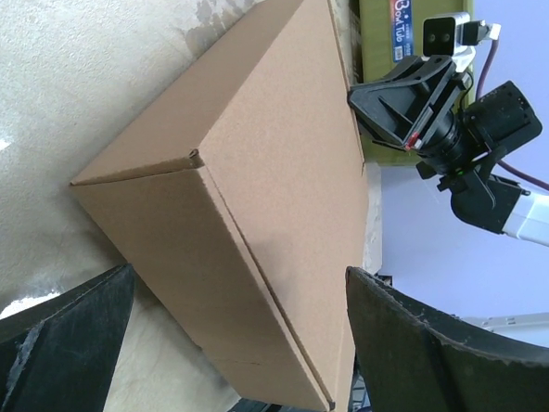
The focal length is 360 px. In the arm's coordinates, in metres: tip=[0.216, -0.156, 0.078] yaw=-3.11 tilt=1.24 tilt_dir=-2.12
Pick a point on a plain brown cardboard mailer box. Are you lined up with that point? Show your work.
Plain brown cardboard mailer box: pixel (230, 192)
Going straight down, the gripper lands at: (238, 273)
Gap right in the image ≈ -0.018 m
Gap up in the image ≈ 0.031 m
Image right, in the arm's axes = (cos(yaw), sin(yaw)) = (cos(-3.11), sin(-3.11)) = (-1.000, -0.032)
Image up, in the arm's axes = (-sin(yaw), cos(yaw)) = (0.032, -1.000)
Move = gap right · image right + gap up · image up = -0.018 · (-1.000, -0.032) + 0.031 · (0.032, -1.000) = (0.019, -0.030) m
New position = tip + move = (0.216, -0.156) + (0.019, -0.030) = (0.235, -0.186) m
Distance to move = √(0.019² + (-0.030)²) = 0.036 m
Lined up (within 0.02 m)? 0.036 ≥ 0.02, so no
